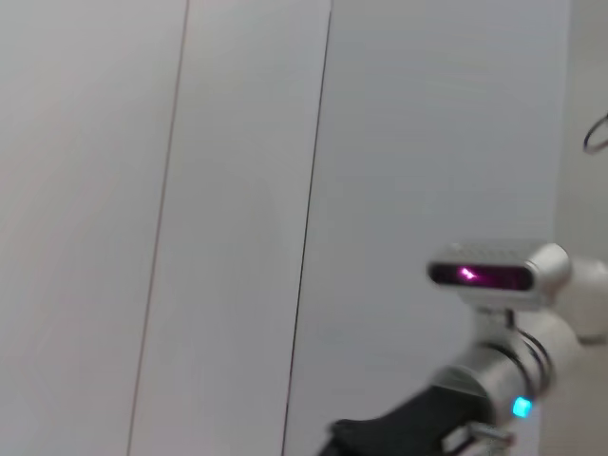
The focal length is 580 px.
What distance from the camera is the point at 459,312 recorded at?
878 millimetres

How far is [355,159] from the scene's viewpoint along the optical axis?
94.3 centimetres

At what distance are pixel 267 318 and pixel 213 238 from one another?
19.9 centimetres

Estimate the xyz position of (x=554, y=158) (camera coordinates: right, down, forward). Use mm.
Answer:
(382, -108, 869)

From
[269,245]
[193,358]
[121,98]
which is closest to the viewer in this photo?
[121,98]

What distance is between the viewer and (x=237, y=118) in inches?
29.13

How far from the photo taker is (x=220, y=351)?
744 mm

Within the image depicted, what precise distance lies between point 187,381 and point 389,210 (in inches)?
16.58

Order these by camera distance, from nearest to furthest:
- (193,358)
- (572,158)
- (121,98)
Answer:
(121,98) < (193,358) < (572,158)

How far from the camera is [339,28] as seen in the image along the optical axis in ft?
3.17

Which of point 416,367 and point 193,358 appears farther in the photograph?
point 416,367

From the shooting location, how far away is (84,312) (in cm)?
52.3

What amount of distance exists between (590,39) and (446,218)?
1199 millimetres

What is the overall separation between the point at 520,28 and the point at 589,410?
3.898ft

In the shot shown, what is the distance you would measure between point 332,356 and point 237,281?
0.25 m

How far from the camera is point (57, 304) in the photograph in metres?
0.49

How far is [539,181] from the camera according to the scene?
87.0 centimetres

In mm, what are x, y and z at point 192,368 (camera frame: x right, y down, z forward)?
(-124, 163, 687)

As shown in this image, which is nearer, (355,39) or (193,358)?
(193,358)

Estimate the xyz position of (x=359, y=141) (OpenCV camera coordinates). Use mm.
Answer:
(101, -146, 944)

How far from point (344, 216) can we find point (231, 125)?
0.29m

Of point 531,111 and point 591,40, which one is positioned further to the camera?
point 591,40

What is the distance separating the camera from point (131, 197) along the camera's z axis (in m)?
0.57
